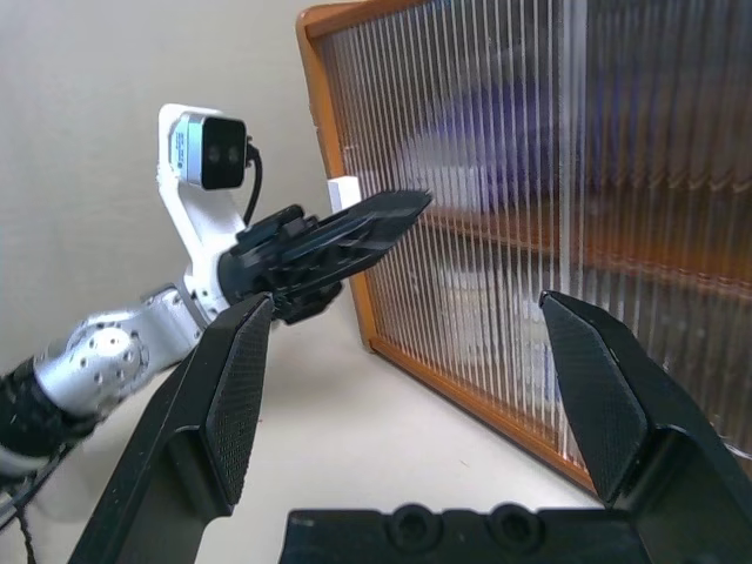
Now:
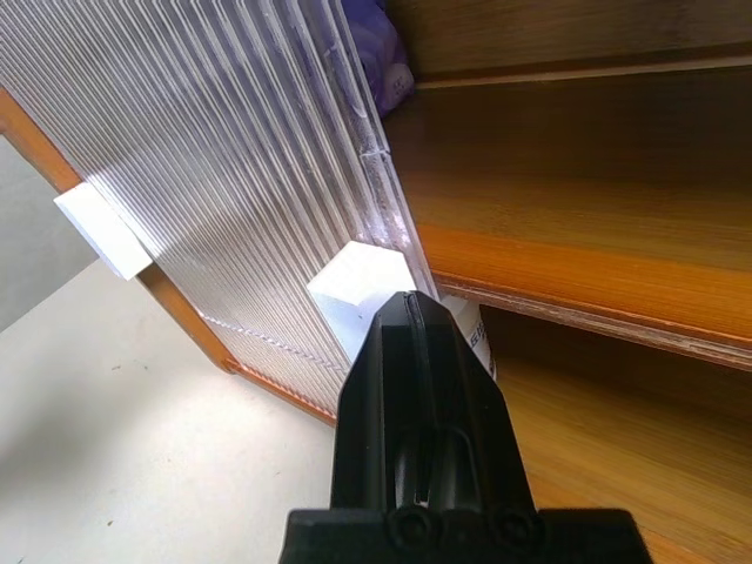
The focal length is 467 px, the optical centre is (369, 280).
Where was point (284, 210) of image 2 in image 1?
[536, 206]
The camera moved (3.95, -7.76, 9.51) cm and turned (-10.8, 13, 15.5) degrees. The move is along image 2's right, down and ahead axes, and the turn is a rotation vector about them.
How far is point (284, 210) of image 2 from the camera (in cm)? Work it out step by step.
Same point in image 1: (536, 206)
Lens distortion: small
Without the rotation = (536, 206) rotated by (10.8, -13, -15.5) degrees = (393, 90)
Parallax in y = 90 - 210 = -120 px
Pixels from centre = 90 - 280 = -190 px
Depth = (focal length · move down - pixels from centre · move ahead) / parallax = (467 · (-7.76) - (-190) · 9.51) / (-120) = (-3623.92 - (-1806.9)) / (-120) = -1817.02 / (-120) = 15.1 cm
